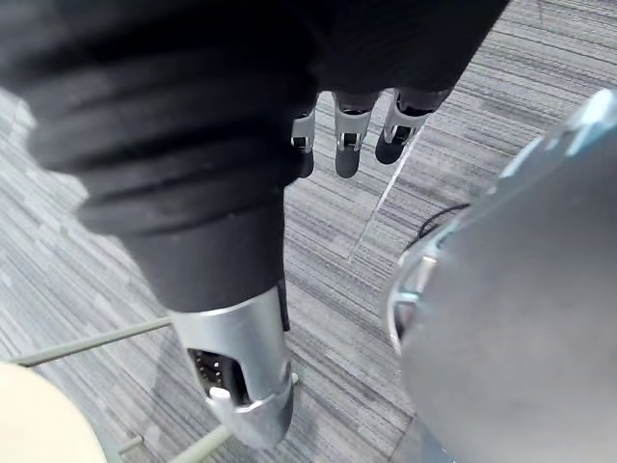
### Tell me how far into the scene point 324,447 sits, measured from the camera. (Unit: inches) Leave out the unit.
25.2

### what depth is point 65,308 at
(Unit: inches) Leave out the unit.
39.9

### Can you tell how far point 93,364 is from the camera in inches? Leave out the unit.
37.4

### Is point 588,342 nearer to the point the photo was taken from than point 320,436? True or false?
True.

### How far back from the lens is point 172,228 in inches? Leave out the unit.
1.9

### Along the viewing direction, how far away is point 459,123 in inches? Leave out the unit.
21.5

